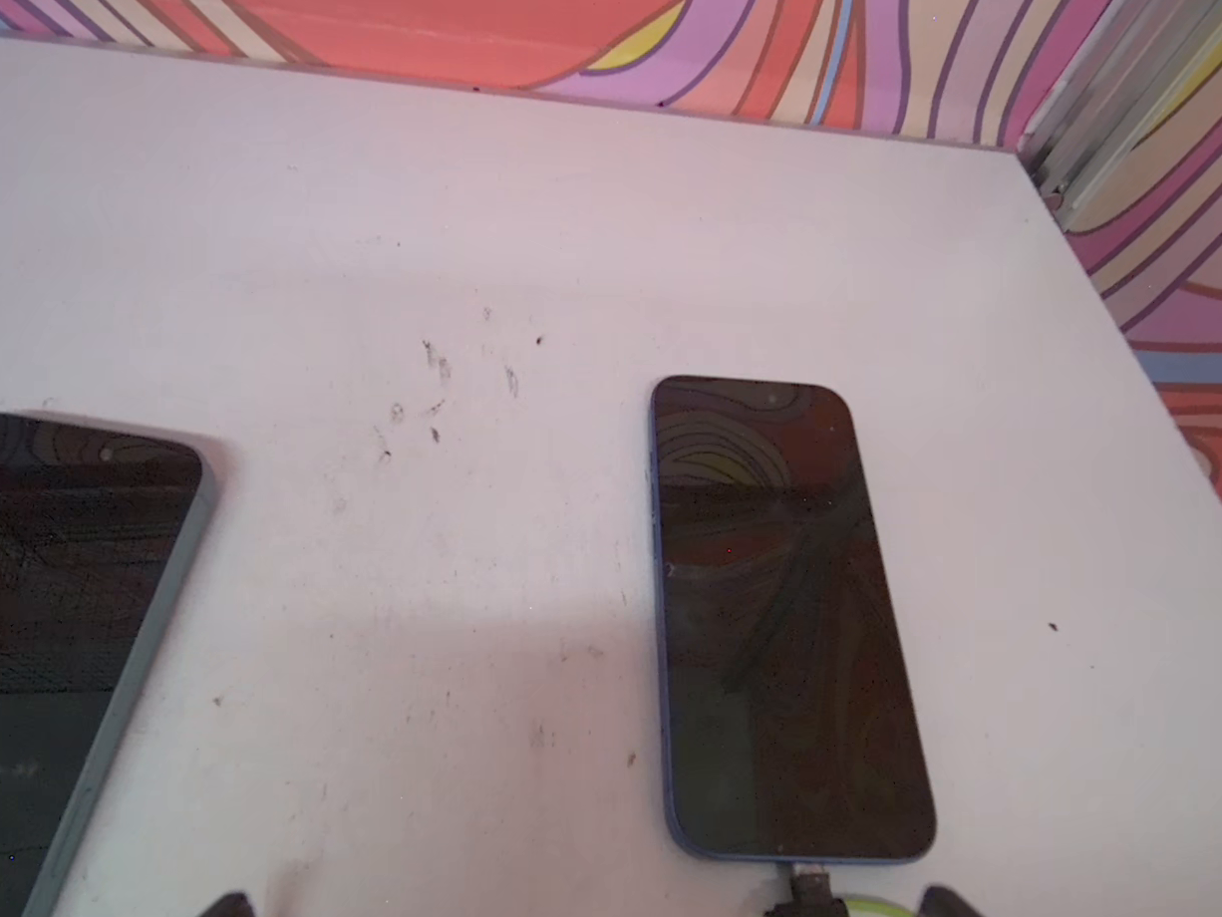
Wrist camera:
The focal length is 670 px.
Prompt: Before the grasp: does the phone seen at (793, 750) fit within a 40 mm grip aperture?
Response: Nope.

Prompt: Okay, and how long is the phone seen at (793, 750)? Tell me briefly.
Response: Tip to tip, the phone seen at (793, 750) measures about 148 mm.

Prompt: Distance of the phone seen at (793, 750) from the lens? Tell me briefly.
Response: The phone seen at (793, 750) lies at roughly 180 mm from the camera.

